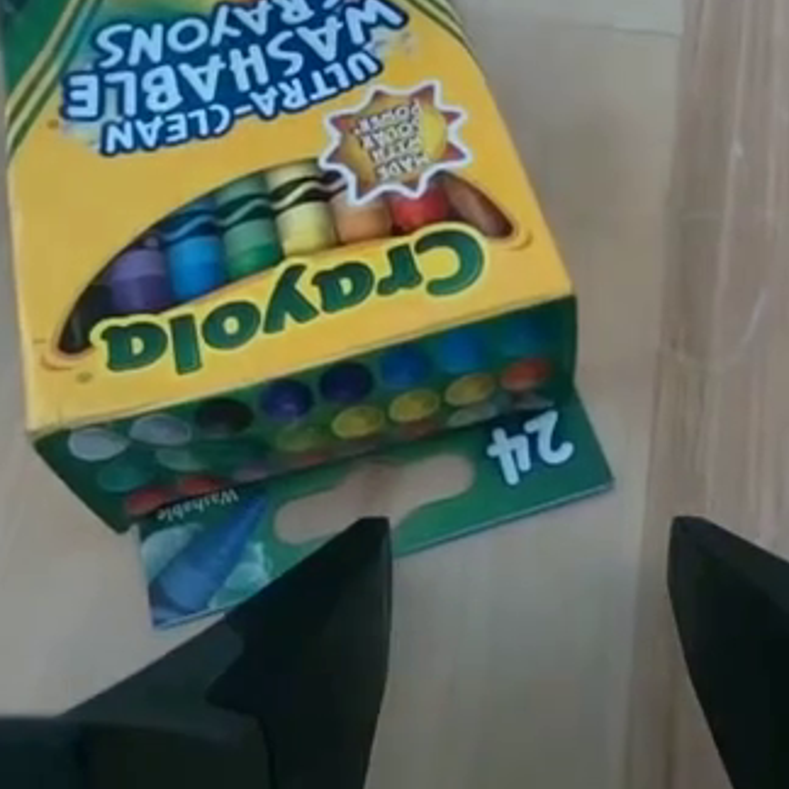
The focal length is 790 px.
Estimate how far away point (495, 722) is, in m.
0.105
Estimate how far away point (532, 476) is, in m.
0.118
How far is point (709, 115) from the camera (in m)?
0.146
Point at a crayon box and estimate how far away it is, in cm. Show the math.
Pixel: (293, 286)
Endpoints: (13, 255), (539, 212)
Size in pixels = √((539 − 13)² + (255 − 212)²) = 528 px
Physical size ≈ 7.2 cm
Distance = focal length × physical size / size in pixels = 790 × 7.2 / 528 = 10.8 cm
